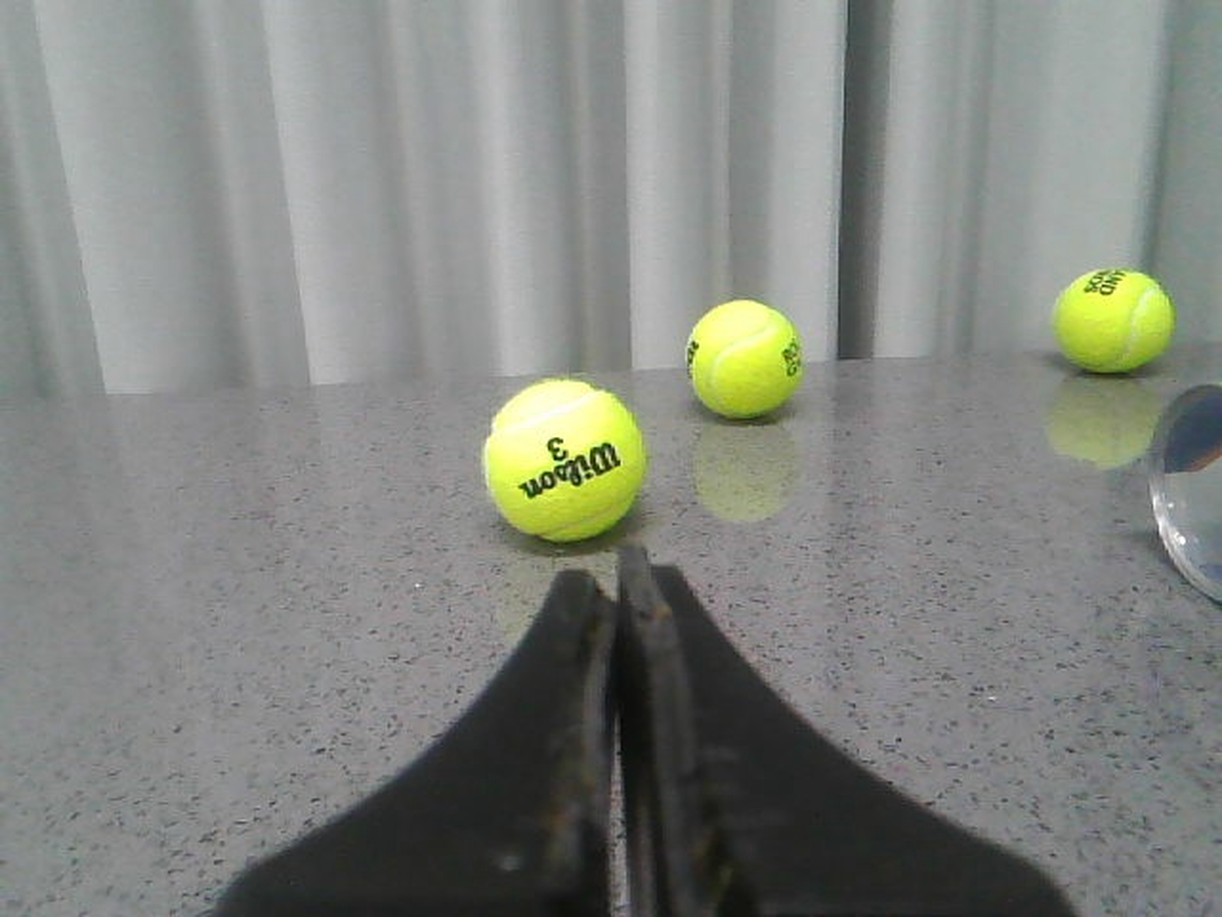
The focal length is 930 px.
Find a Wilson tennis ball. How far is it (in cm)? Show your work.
Position in the image: (1114, 319)
Opposite edges: (1114, 268), (1114, 371)
Size in the image = 371 - 268 = 103 px
Physical size ~ 6.4 cm
Depth = focal length * physical size / size in the image = 930 * 6.4 / 103 = 57.8 cm
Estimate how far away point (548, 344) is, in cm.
67.0
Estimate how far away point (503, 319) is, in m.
0.660
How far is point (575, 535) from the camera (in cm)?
38.2
